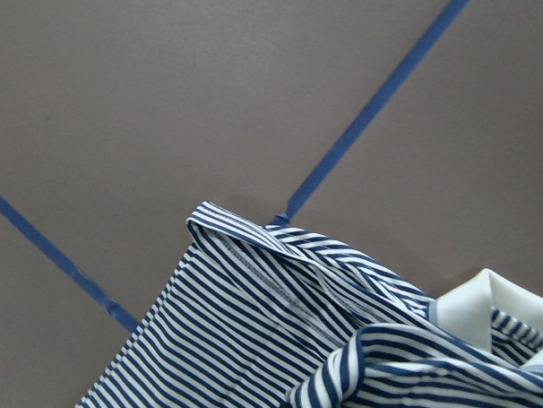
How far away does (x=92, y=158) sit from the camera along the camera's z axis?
0.308m

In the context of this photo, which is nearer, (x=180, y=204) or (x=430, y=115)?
(x=430, y=115)

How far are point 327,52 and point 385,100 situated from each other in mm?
53

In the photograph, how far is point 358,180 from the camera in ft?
0.913

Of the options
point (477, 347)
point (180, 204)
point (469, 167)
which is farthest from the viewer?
point (180, 204)

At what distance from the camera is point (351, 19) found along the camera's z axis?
28.7cm

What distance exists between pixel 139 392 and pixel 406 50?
11.65 inches

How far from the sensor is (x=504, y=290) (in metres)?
0.247

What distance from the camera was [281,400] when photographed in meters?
0.267

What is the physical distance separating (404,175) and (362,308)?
0.091 meters

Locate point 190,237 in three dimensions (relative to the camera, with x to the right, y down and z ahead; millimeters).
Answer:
(-57, 23, 291)

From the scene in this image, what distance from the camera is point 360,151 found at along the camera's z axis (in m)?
0.280

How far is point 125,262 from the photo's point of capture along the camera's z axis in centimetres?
29.8

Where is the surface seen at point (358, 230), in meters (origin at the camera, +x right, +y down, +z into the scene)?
(0.058, 0.017, 0.276)

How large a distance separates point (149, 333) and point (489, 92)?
0.920ft

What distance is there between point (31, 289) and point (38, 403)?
0.082m

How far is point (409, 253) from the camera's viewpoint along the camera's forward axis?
271 mm

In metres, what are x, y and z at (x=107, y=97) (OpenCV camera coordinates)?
(-0.122, -0.080, 0.310)

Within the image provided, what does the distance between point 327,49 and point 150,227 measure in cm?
17.7

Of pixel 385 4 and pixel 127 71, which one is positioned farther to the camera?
pixel 127 71

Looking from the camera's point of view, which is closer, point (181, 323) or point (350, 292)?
point (350, 292)

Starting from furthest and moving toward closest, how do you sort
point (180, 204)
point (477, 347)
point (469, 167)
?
point (180, 204), point (469, 167), point (477, 347)

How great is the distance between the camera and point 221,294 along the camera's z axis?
0.277 meters
